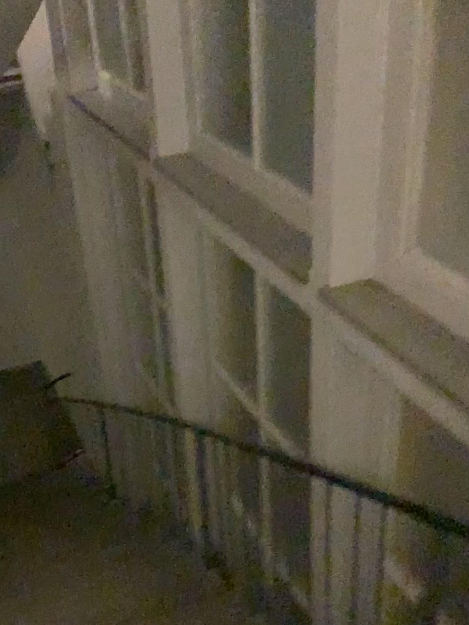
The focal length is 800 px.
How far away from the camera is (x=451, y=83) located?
2.17 m

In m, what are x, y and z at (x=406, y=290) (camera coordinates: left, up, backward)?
(-0.54, 0.07, -2.54)

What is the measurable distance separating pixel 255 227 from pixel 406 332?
1063 mm

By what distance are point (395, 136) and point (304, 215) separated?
0.74 m

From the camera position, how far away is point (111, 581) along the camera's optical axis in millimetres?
4238

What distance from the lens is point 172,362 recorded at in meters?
4.61

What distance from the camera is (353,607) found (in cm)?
321

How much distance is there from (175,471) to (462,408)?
9.24 ft

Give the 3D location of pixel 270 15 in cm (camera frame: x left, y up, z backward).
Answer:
(-13, 105, -290)

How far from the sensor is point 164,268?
4.41 m

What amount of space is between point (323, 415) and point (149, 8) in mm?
2111

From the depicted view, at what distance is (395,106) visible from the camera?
7.77 feet

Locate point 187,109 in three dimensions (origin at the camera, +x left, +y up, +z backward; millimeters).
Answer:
(228, 971, -3911)

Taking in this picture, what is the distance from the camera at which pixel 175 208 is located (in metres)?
4.17

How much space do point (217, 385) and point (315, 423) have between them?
1426 millimetres

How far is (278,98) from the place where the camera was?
3018 millimetres

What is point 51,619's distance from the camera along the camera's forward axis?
12.7 ft
